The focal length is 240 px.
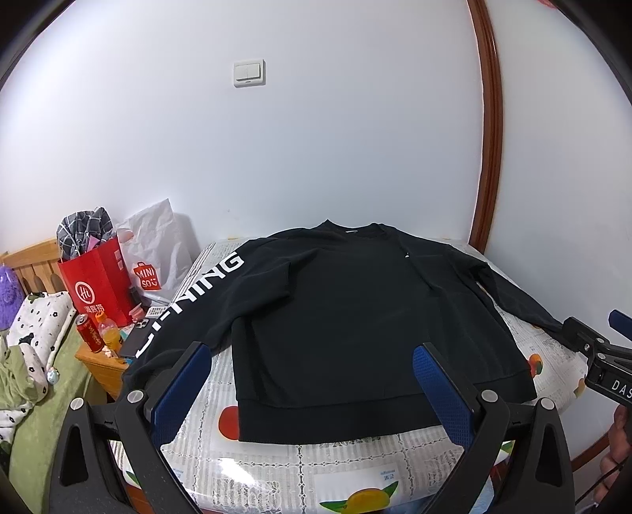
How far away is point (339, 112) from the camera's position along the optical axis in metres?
0.59

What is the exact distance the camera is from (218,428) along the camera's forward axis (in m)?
0.24

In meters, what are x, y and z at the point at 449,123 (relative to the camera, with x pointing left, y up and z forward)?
(-0.461, 0.502, 0.589)

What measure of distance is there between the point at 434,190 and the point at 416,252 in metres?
0.26

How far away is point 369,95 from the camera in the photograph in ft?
1.83

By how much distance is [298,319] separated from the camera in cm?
42.2

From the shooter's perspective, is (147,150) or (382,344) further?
(147,150)

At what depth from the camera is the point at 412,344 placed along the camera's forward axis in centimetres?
35.3

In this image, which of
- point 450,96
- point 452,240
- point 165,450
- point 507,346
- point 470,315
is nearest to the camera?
point 165,450

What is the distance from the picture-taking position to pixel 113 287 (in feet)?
1.86

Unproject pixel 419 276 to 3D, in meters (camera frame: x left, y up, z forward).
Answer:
(-0.267, -0.004, 0.550)

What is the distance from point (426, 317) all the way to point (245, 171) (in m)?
0.61

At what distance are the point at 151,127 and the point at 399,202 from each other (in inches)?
33.69

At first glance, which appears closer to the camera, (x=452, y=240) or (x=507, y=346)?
(x=507, y=346)

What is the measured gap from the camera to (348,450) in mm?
225

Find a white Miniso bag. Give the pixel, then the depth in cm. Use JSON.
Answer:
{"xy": [156, 253], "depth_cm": 62.3}

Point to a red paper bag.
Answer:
(97,283)

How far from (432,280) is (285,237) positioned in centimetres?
42.0

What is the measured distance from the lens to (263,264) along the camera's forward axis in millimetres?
568
